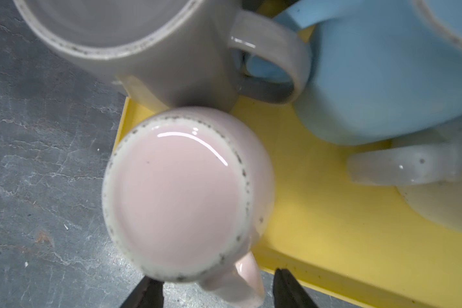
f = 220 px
Discarding the one that sits lower in the picture, which of the white ceramic mug @ <189, 181> or the light blue mug @ <422, 42> is kept? -> the light blue mug
If you number the objects in this photo along a horizontal line so that the white ceramic mug @ <189, 181> gets a larger number than the light blue mug @ <422, 42>, do you start counting from the right or left? -> right
If a cloth is pulled across the picture starting from the left edge, which gets covered first: the white ceramic mug @ <189, 181> or the light blue mug @ <422, 42>? -> the white ceramic mug
